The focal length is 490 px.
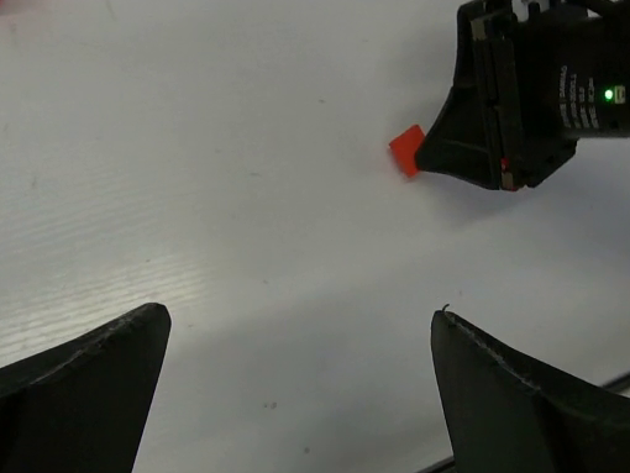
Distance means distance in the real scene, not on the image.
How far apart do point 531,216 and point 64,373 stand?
14.90 inches

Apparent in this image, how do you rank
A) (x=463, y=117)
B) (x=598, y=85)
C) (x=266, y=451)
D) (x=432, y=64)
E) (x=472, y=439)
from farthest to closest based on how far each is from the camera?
(x=432, y=64)
(x=266, y=451)
(x=463, y=117)
(x=598, y=85)
(x=472, y=439)

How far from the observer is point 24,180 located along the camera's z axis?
1.021 ft

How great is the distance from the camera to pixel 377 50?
38.6cm

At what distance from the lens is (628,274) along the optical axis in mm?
406

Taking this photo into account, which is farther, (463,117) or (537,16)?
(463,117)

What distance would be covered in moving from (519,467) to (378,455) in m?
0.276

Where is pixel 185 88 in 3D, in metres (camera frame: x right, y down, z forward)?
(-0.091, -0.104, 0.346)

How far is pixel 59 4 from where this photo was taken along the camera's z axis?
33.6 centimetres

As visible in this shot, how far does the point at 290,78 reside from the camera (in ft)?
1.199

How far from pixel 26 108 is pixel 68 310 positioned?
135 millimetres

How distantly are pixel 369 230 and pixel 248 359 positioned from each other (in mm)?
127

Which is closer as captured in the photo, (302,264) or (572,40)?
(572,40)

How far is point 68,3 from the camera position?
338 millimetres

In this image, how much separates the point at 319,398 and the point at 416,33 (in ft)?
0.961

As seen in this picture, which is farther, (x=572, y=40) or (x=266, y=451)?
(x=266, y=451)

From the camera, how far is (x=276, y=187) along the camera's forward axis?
1.143 ft

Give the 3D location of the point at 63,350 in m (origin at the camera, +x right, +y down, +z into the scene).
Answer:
(-0.054, 0.025, 0.103)

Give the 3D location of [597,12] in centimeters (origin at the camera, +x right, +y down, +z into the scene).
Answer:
(13.4, -10.6, 23.4)

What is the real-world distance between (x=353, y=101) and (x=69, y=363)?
317mm

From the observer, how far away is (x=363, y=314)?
0.348 metres

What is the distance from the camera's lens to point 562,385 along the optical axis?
3.31 inches

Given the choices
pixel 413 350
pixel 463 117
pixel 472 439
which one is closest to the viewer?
pixel 472 439
